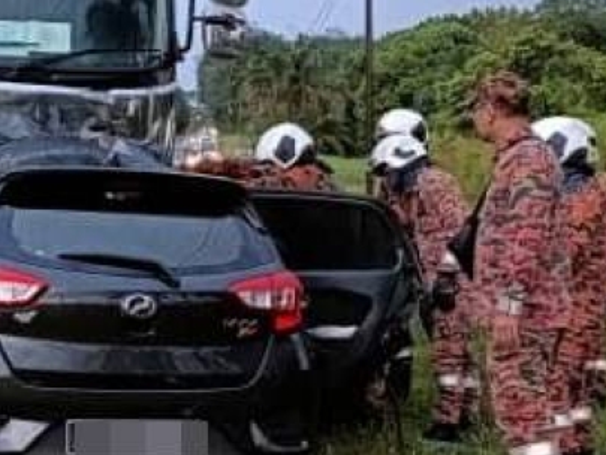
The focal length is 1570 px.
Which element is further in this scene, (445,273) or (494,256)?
(445,273)

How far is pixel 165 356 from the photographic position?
20.5ft

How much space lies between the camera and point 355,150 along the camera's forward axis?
48112mm

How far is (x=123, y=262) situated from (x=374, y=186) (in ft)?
19.7

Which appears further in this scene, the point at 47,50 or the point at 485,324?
the point at 47,50

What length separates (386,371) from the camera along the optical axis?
7900 mm

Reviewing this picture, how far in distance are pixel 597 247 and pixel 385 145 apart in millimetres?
1741

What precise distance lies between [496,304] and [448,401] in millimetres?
2197

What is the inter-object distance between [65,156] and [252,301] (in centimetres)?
134

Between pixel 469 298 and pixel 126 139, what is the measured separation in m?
2.28

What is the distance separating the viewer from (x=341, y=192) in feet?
27.8

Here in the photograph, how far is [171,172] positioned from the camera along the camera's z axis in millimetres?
6615

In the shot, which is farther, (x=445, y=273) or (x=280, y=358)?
(x=445, y=273)

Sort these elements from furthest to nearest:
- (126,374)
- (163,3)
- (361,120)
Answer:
(361,120) → (163,3) → (126,374)

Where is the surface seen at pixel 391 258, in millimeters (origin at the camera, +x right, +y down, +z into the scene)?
(439, 154, 7954)

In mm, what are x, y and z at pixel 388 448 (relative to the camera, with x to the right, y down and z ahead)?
(416, 1085, 7773)

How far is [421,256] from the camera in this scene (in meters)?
8.85

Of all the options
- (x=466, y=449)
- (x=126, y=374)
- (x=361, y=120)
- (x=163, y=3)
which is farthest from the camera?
(x=361, y=120)

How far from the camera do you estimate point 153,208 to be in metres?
6.60

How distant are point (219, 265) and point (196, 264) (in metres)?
0.10

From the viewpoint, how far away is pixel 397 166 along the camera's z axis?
916cm

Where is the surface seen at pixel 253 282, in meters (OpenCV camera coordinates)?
(-0.20, 0.23, 6.48)

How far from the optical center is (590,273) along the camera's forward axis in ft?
26.3
